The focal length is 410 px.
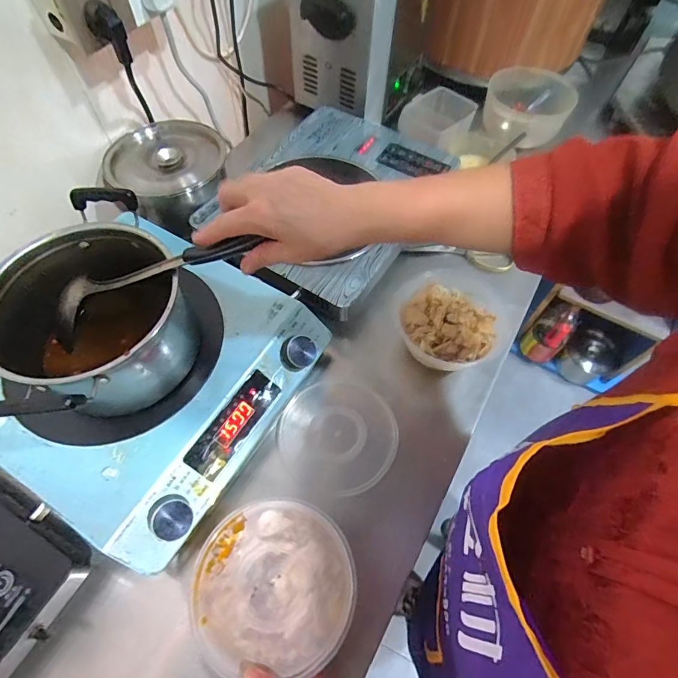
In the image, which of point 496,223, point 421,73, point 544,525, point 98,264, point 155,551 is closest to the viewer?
point 544,525

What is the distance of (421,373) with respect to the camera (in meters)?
0.567

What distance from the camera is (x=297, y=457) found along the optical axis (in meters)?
0.490

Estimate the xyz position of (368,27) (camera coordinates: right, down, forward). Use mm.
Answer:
(51, -549, 721)

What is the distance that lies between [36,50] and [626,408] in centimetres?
71.1

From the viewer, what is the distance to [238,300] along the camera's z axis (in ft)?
1.715

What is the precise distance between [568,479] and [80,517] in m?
0.427

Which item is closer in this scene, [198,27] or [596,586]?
[596,586]

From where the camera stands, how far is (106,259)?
471 millimetres

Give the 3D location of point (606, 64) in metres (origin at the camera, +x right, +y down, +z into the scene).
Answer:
(0.656, -0.674, 1.004)

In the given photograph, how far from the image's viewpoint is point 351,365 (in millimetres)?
576

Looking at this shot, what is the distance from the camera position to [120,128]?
0.652 m

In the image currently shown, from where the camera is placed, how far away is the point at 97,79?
1.931ft

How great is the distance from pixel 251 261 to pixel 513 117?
2.195 ft

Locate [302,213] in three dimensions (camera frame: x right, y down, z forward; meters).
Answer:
(-0.029, -0.097, 0.316)

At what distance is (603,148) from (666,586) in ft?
0.870

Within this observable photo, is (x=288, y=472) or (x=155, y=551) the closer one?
(x=155, y=551)

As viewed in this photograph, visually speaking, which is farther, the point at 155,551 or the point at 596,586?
the point at 155,551

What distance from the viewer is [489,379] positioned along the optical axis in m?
0.556

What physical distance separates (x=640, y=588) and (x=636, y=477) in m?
0.055

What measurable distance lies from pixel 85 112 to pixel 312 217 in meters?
0.498

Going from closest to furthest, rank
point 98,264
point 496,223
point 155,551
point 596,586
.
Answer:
point 596,586, point 496,223, point 155,551, point 98,264

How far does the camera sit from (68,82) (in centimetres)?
55.2
